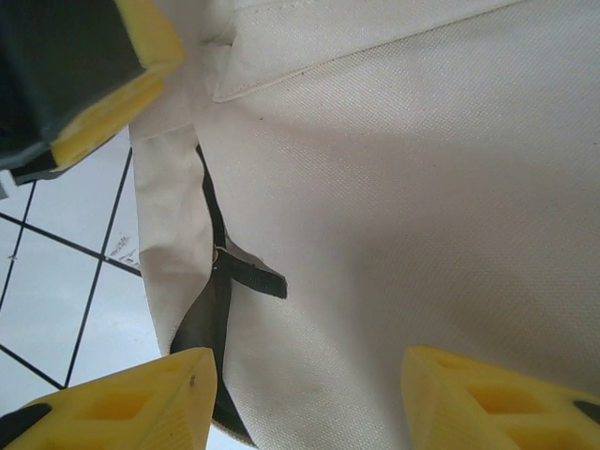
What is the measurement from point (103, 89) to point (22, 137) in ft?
0.084

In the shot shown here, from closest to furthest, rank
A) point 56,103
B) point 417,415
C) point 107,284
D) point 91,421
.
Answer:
point 91,421 < point 417,415 < point 56,103 < point 107,284

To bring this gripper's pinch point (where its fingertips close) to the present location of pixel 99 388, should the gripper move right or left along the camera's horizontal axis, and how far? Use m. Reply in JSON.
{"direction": "left", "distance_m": 0.040}

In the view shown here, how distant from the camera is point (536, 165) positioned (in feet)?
0.346

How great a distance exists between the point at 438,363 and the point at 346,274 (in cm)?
5.8

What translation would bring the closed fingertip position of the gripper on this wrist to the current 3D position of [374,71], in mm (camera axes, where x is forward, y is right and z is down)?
(32, 23, -88)

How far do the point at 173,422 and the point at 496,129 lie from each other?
11.3 centimetres

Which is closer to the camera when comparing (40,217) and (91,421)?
(91,421)

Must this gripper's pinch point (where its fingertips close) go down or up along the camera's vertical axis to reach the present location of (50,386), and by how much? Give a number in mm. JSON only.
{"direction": "down", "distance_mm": 82}

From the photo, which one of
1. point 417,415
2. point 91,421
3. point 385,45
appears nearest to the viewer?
point 91,421

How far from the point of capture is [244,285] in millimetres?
156

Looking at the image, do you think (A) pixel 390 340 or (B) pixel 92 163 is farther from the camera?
(B) pixel 92 163

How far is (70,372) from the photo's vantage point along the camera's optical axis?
26.4 centimetres

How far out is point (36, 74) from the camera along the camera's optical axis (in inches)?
3.90

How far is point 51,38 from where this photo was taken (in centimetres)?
10.1

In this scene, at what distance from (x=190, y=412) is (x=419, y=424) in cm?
4.9

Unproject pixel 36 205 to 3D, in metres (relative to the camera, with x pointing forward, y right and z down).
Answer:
(0.302, -0.217, -0.019)

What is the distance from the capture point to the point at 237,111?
0.505 feet

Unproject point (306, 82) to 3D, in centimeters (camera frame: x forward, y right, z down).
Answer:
(13.6, 0.2, -5.4)

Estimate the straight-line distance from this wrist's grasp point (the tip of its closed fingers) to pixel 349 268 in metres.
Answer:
0.047

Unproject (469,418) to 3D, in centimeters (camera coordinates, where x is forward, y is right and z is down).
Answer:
(5.8, 2.7, 3.0)

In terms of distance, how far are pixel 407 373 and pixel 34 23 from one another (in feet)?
0.437

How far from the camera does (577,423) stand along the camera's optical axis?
57mm

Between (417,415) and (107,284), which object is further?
(107,284)

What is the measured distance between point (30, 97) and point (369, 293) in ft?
0.386

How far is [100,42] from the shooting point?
0.110m

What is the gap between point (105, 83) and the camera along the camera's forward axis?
0.110 m
